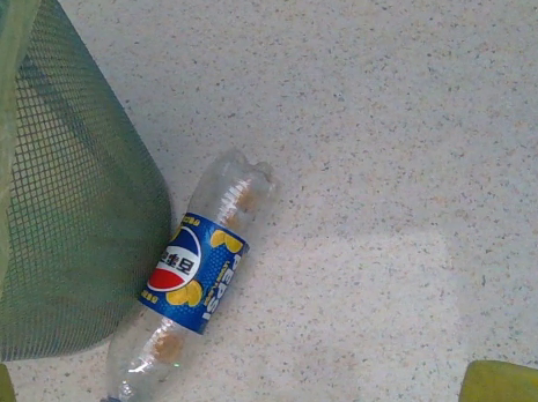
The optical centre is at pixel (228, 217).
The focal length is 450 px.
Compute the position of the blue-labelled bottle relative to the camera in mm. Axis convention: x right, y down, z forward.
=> (-53, 91, 321)
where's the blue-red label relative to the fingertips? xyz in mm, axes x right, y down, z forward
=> (-30, 11, 233)
